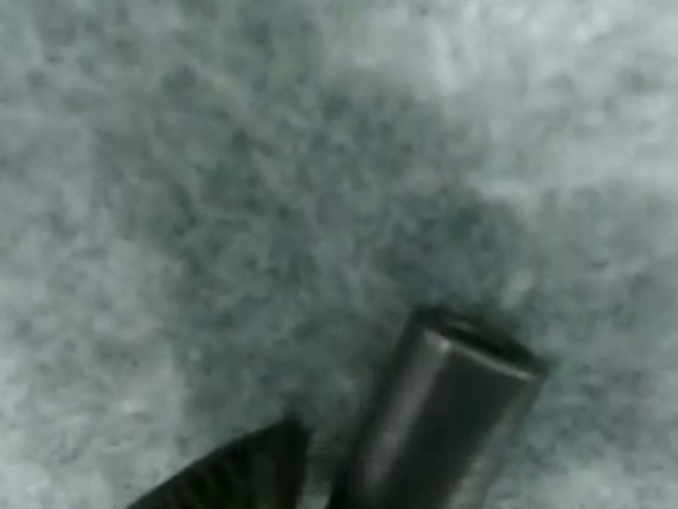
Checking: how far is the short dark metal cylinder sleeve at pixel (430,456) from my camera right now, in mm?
102 mm
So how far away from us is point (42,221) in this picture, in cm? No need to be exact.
11 cm
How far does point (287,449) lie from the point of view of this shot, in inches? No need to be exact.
4 in
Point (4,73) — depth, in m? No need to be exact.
0.11 m
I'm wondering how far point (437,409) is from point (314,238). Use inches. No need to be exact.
1 in
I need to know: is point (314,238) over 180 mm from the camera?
Nope
